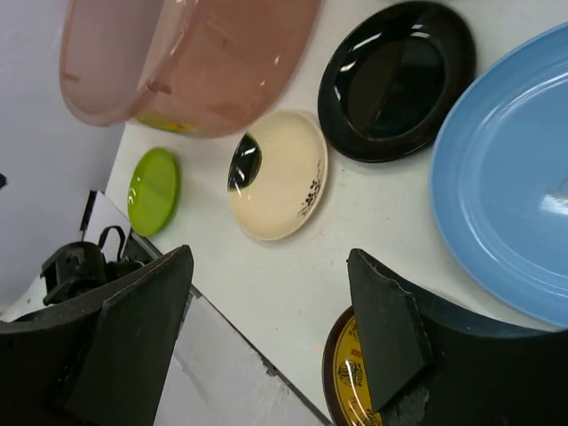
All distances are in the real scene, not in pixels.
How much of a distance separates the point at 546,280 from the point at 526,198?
0.058 metres

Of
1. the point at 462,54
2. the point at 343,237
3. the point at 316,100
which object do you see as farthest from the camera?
the point at 316,100

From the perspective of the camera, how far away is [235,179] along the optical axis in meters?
0.441

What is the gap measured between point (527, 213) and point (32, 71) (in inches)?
30.46

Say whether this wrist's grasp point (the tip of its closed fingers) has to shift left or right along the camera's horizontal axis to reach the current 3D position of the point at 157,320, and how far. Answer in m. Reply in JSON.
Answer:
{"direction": "left", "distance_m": 0.034}

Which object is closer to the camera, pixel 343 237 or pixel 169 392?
pixel 343 237

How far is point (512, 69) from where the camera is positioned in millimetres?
247

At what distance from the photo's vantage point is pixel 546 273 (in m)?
0.231

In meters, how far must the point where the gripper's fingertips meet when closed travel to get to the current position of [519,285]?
0.190

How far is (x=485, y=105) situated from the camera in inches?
10.25

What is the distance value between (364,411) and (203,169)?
0.375 m

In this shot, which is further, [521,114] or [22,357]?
[521,114]

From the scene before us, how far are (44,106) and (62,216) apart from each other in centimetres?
23.1

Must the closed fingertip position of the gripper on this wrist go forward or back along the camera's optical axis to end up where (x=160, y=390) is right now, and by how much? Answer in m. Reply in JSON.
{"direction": "back", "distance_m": 0.035}

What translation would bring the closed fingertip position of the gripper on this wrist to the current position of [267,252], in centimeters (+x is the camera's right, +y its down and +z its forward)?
(-1.3, 2.3, 26.1)

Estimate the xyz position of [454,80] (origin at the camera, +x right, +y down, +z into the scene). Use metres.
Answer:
(0.137, -0.111, 0.277)

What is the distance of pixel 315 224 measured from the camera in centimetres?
36.9

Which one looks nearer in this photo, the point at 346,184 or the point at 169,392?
the point at 346,184

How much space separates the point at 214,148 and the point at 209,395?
33.6cm

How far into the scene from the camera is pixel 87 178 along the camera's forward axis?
0.754 metres

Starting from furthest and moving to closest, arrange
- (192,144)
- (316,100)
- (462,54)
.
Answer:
(192,144), (316,100), (462,54)

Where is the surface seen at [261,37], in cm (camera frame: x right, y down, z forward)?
(-2.5, -19.6, 37.4)

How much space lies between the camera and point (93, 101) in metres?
0.480

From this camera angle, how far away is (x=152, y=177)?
23.64 inches

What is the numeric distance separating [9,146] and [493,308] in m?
0.795

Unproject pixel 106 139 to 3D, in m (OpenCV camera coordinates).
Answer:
(-0.386, -0.170, 0.747)

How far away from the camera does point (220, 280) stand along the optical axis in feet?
1.510
